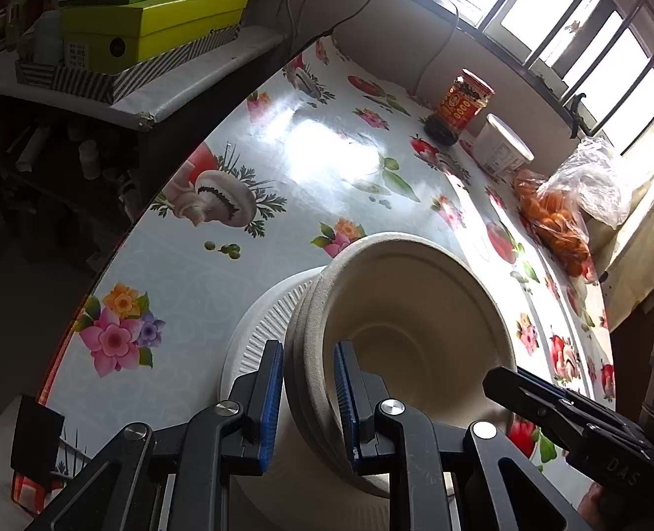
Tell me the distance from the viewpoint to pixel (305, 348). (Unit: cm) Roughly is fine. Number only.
10
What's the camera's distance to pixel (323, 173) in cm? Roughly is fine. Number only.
29
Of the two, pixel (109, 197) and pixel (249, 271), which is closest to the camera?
pixel (249, 271)
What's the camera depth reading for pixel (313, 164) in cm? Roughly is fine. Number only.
29
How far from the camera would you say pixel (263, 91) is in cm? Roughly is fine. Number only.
29
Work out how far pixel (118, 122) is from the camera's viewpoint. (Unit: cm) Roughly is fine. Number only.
24
